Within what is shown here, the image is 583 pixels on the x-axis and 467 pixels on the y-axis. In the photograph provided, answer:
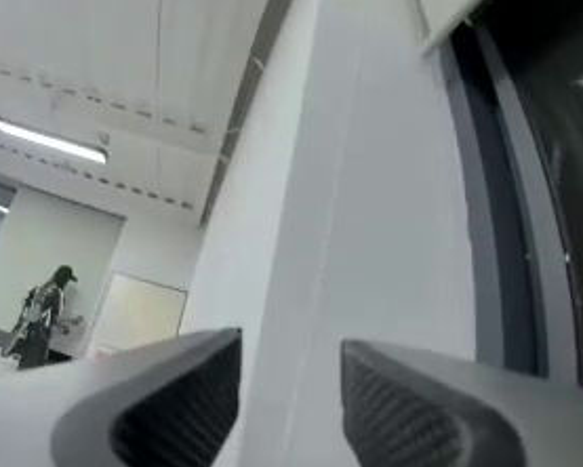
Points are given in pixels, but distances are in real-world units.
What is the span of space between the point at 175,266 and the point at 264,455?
387.6cm

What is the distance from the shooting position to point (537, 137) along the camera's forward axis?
0.314 meters

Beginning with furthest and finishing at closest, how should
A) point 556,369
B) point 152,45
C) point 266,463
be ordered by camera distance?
point 152,45, point 556,369, point 266,463

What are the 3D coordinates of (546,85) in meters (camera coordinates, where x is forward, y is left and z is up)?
(0.304, -0.323, 0.174)

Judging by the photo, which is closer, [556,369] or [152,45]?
[556,369]

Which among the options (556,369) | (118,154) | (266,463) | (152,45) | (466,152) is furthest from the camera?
(118,154)

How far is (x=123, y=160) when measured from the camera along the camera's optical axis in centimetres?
311.3

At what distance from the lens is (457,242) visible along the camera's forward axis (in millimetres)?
324

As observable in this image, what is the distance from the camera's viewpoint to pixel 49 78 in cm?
197.9

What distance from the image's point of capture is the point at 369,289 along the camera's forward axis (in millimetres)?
265

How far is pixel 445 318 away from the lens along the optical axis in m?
0.288

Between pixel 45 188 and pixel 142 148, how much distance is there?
2.012m

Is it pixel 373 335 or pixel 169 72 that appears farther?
pixel 169 72

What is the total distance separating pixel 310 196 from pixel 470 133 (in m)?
0.250

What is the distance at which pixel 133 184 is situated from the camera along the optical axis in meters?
3.676

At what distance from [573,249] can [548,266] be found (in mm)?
31

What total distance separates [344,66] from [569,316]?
1.178 feet

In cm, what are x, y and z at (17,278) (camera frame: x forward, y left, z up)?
(325.1, 333.9, -68.6)

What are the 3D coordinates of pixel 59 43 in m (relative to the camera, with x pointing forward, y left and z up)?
(1.636, 1.616, 1.239)

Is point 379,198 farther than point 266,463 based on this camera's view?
Yes

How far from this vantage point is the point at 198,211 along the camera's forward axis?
382.1 cm

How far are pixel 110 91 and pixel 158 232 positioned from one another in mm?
2149

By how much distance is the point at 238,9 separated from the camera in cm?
133.5
